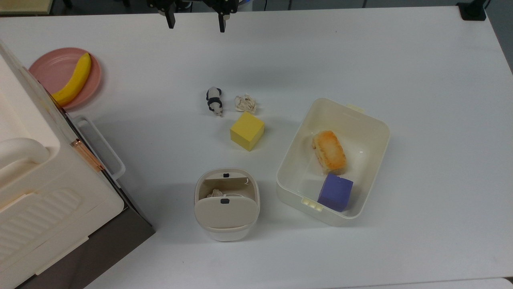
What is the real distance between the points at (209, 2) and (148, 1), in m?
0.10
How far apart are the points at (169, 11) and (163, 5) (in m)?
0.02
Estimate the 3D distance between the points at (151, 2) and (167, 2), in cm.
2.9
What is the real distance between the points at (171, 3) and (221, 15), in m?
0.08
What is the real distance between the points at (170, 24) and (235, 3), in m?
0.12
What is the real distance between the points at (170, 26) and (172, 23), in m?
0.01
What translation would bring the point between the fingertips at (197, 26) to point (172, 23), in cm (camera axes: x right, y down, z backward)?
-4.4, -0.5, 0.1
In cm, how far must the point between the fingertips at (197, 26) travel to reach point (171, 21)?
4.5
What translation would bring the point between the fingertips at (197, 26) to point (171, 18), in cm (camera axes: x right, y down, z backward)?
-4.4, -1.1, 1.0
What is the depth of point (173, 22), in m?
0.64
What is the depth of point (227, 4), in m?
0.58
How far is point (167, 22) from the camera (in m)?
0.63
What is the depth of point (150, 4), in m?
0.59
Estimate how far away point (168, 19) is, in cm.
61.9
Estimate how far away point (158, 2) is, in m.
0.60
